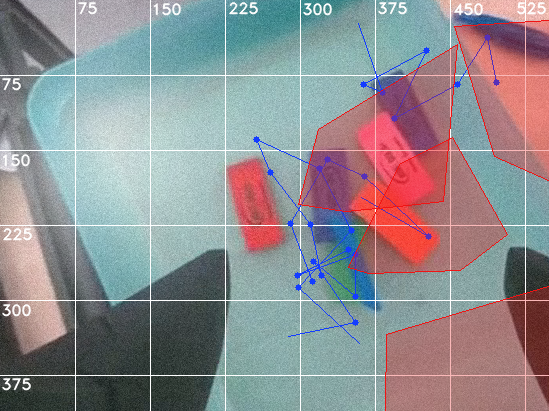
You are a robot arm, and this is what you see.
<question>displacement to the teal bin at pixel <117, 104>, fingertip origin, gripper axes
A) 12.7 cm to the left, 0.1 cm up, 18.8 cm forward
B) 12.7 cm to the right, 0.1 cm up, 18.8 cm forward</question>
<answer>A)</answer>
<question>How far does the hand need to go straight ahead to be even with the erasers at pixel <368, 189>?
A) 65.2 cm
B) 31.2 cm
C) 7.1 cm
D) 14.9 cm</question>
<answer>D)</answer>
